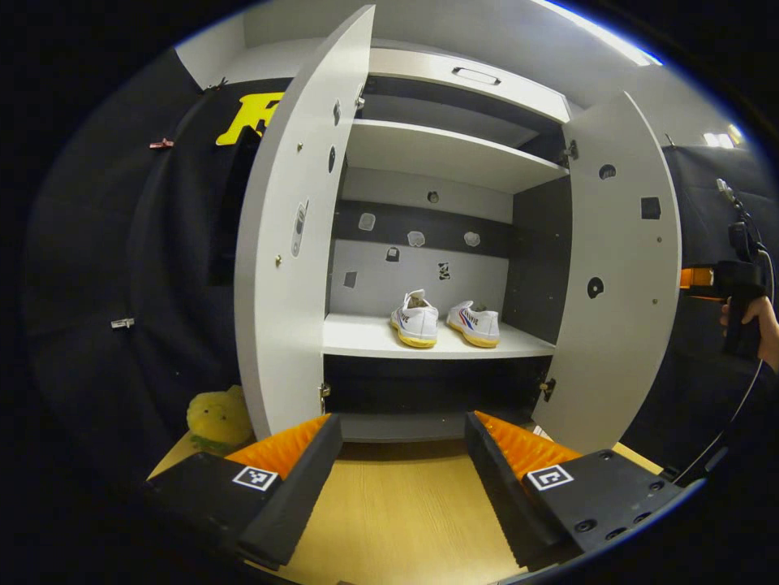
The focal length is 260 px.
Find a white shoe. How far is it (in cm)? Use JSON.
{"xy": [415, 315], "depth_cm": 44.5}
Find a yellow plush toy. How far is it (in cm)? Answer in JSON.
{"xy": [217, 411], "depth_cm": 41.4}
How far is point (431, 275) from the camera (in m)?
0.688
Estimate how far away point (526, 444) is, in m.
0.093
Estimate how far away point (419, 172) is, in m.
0.624
